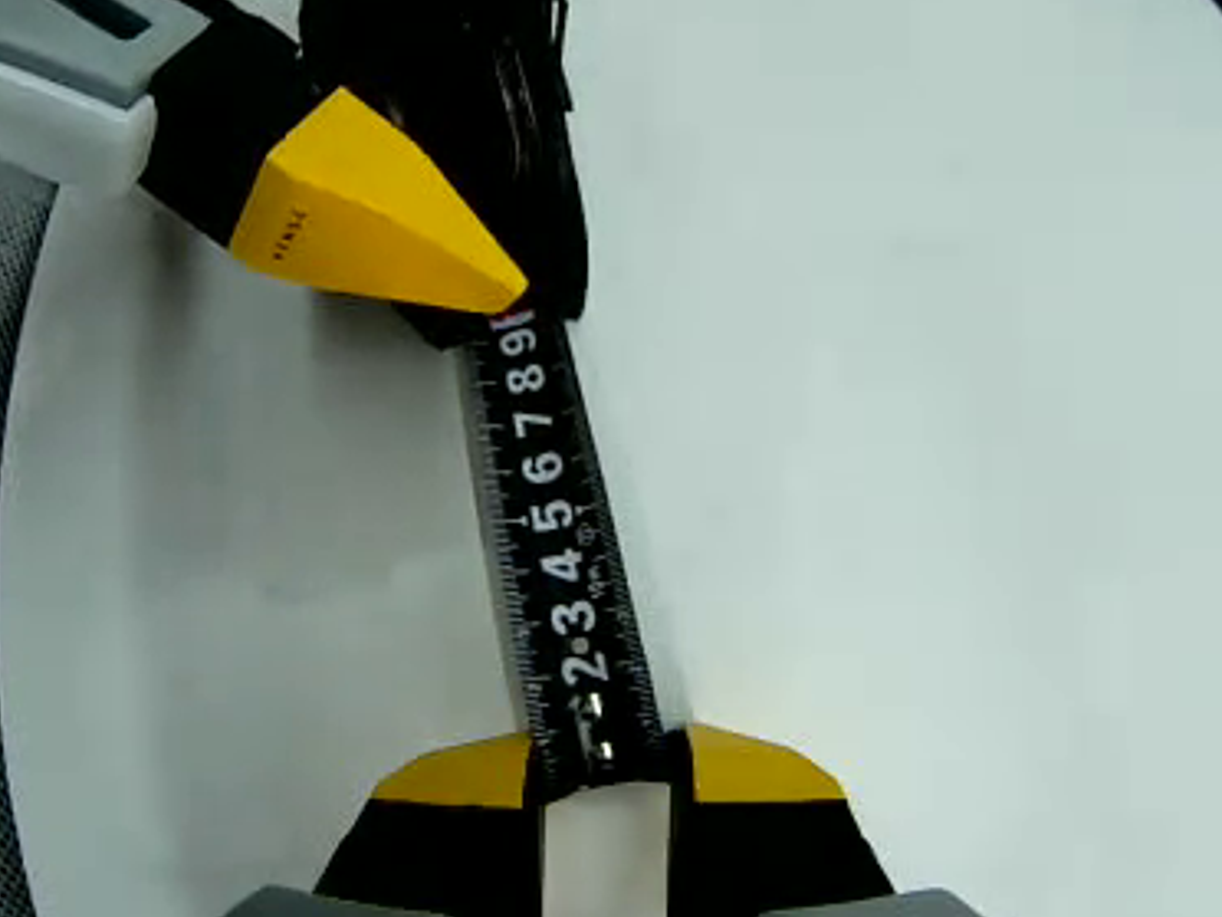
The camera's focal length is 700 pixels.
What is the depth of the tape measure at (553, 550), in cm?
12.6
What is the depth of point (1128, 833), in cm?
10.6
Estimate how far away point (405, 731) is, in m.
0.129
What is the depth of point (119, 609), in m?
0.140
